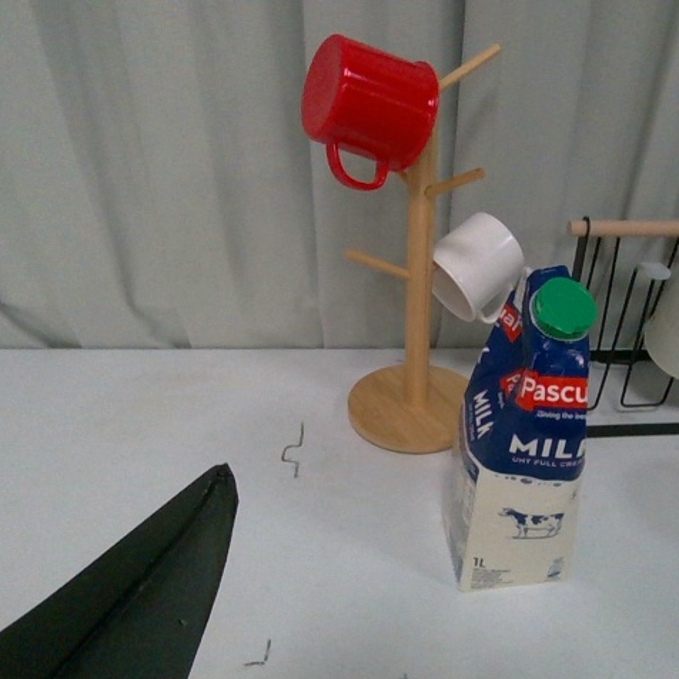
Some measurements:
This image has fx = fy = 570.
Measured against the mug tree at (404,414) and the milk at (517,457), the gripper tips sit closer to the milk.
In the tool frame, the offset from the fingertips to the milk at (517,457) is 5.0 cm right, 12.9 cm down and 15.4 cm forward.
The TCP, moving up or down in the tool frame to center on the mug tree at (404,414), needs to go 23.4 cm down.
